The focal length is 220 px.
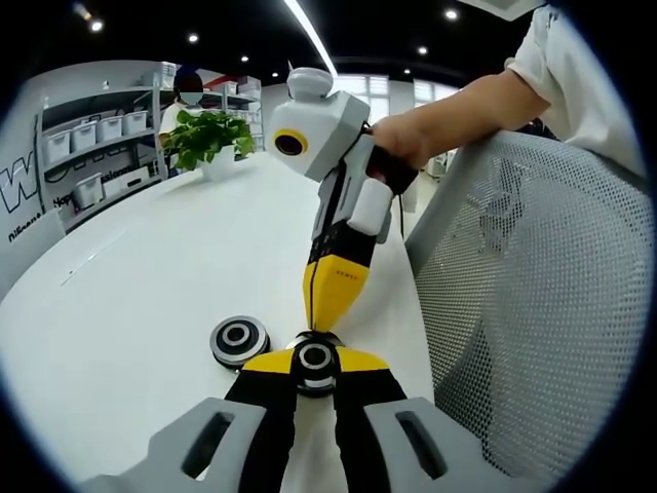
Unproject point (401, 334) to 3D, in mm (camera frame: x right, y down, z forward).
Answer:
(61, 66, 154)

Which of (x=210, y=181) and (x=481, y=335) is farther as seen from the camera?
(x=210, y=181)

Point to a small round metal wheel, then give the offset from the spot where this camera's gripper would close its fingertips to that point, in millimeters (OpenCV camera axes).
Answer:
[315, 356], offset (-8, 5, 4)

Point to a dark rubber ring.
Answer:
[217,342]

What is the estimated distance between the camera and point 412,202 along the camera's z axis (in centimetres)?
112.6

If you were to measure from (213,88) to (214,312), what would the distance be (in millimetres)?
4018

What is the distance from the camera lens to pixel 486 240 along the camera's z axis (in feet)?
0.554

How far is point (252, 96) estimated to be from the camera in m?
3.380

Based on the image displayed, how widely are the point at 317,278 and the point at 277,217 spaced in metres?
0.259

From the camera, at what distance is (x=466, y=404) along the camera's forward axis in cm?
10.9

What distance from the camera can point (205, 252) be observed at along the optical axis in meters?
0.265

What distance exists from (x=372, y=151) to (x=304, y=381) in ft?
0.493

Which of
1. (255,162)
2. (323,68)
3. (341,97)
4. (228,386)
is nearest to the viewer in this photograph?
(228,386)

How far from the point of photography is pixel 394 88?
430.5 centimetres

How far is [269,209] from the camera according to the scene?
400mm

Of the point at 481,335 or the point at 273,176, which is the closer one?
the point at 481,335

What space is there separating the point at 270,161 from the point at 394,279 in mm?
1057

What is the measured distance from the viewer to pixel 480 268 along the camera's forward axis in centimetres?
16.6

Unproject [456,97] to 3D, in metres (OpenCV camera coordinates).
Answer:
(0.150, -0.173, 0.165)
